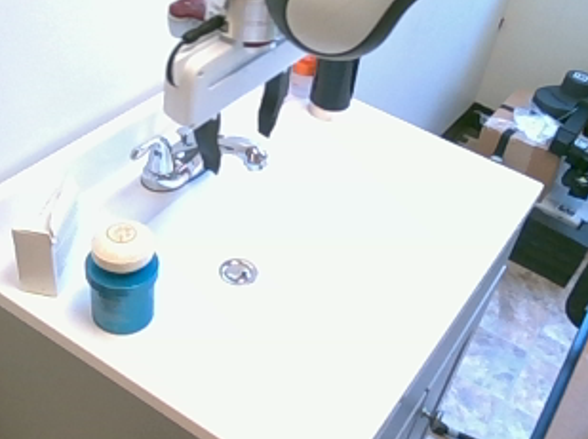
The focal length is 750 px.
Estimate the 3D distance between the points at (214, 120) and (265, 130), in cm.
12.1
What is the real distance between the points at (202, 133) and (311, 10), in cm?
25.9
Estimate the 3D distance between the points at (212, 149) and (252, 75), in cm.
9.0
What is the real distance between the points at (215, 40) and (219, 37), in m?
0.007
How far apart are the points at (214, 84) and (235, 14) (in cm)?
7.0
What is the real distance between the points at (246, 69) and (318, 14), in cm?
19.6
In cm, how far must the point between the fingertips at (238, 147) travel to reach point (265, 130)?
4.0
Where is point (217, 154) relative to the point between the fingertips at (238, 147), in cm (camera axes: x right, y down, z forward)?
-1.9, 1.5, -4.9
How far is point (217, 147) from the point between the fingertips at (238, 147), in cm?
6.2
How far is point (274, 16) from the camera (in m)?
0.580
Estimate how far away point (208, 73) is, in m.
0.688
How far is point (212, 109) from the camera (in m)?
0.727
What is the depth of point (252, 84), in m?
0.758
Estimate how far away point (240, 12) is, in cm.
66.4
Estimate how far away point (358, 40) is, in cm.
56.4
